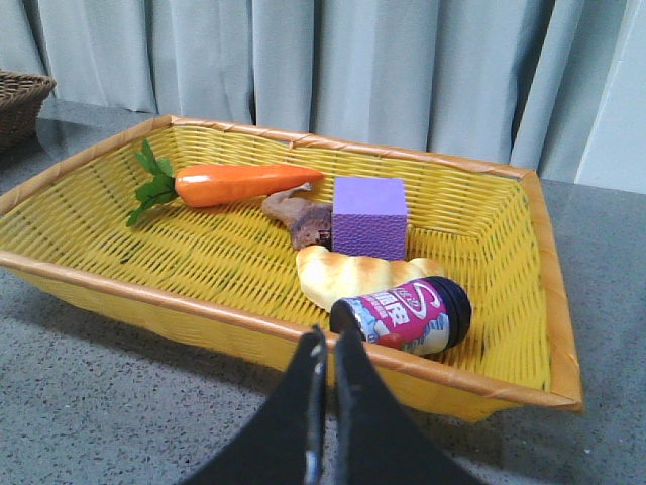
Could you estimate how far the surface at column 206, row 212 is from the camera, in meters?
It's 0.486 m away.
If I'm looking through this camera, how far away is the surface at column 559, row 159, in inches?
I'd say 24.7 in.
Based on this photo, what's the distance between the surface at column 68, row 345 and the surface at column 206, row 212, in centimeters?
That's roughly 18.7 cm.
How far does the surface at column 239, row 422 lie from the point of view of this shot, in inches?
Approximately 11.5 in.
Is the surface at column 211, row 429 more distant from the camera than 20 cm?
yes
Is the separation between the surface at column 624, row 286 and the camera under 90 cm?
yes
